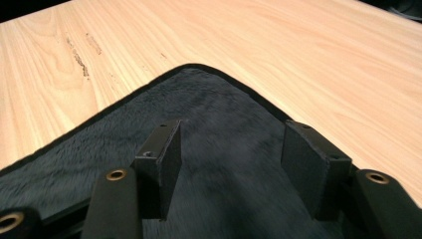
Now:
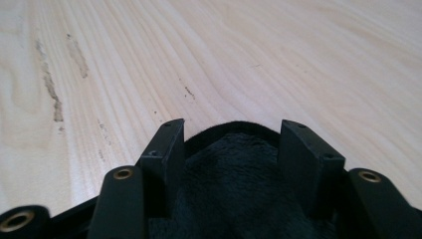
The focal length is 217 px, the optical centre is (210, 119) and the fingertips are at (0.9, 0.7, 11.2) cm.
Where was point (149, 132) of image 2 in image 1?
[140, 75]
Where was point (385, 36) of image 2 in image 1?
[285, 18]
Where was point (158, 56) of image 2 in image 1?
[144, 40]
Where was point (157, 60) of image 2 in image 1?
[144, 42]
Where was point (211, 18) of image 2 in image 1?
[178, 17]
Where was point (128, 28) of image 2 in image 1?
[125, 27]
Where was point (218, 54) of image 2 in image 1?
[181, 35]
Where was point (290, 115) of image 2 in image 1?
[225, 64]
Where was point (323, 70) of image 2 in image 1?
[244, 38]
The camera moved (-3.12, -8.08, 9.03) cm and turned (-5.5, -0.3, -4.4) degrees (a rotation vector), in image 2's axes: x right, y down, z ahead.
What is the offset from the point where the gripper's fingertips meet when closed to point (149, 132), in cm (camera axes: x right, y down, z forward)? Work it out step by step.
Same point in image 1: (140, 75)
Lens distortion: small
Without the rotation = (140, 75) rotated by (5.5, 0.3, 4.4) degrees = (144, 48)
Parallax in y = 48 - 132 = -84 px
Pixels from centre = 48 - 119 = -71 px
Depth = (focal length × move down - pixels from centre × move ahead) / parallax = (217 × (-8.08) - (-71) × 9.03) / (-84) = (-1753.36 - (-641.13)) / (-84) = -1112.23 / (-84) = 13.2 cm
Right of the camera = (x - centre x) × depth / focal length = (149 - 210) × 13.2 / 217 = -3.7 cm
Down from the camera = (y - centre y) × depth / focal length = (132 - 119) × 13.2 / 217 = 0.8 cm
From the fingertips = (right, down, depth) - fingertips = (-3.7, 0.8, 13.2) - (0.9, 0.7, 11.2) = (-4.6, 0.1, 2.0) cm
Between the fingers? no
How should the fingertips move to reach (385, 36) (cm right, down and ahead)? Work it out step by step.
Same point in image 1: (285, 18)
Lens distortion: small
Without the rotation = (285, 18) rotated by (5.5, 0.3, 4.4) degrees = (299, -2)
Parallax in x = 299 - 385 = -86 px
Pixels from centre = 299 - 210 = 89 px
Depth = (focal length × move right - pixels from centre × move ahead) / parallax = (217 × (-3.12) - 89 × 9.03) / (-86) = (-677.04 - 803.67) / (-86) = -1480.71 / (-86) = 17.2 cm
Right of the camera ≈ 14.0 cm
Down from the camera ≈ -6.7 cm
From the fingertips = (right, down, depth) - fingertips = (14.0, -6.7, 17.2) - (0.9, 0.7, 11.2) = (13.1, -7.4, 6.0) cm
Between the fingers? no
